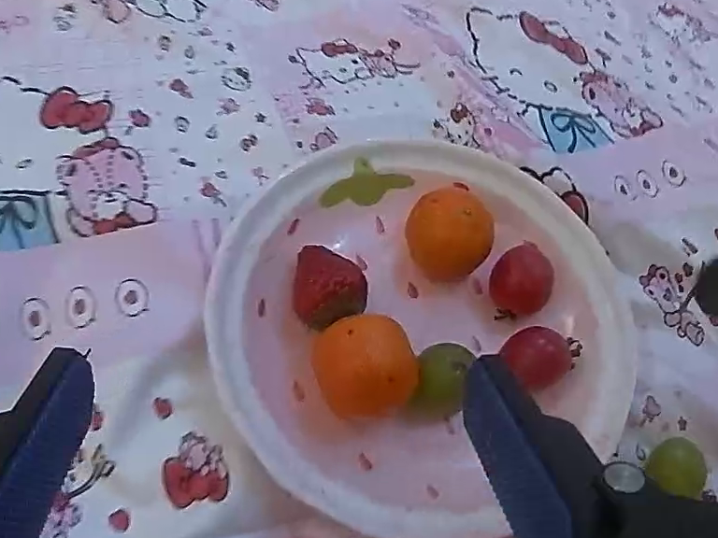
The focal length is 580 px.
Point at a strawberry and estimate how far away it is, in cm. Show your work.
Pixel: (326, 285)
Opposite edges: (292, 287), (366, 287)
Size in the image = 366 - 292 = 74 px
Actual size ≈ 3.2 cm
Depth = focal length × actual size / size in the image = 580 × 3.2 / 74 = 25.1 cm
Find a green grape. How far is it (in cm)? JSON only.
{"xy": [440, 378], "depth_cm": 21.8}
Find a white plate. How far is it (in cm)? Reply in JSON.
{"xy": [263, 441], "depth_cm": 20.1}
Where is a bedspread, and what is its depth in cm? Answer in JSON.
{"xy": [179, 3], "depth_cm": 38.1}
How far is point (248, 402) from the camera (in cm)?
21.2
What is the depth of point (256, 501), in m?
0.200
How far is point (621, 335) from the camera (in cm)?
23.4
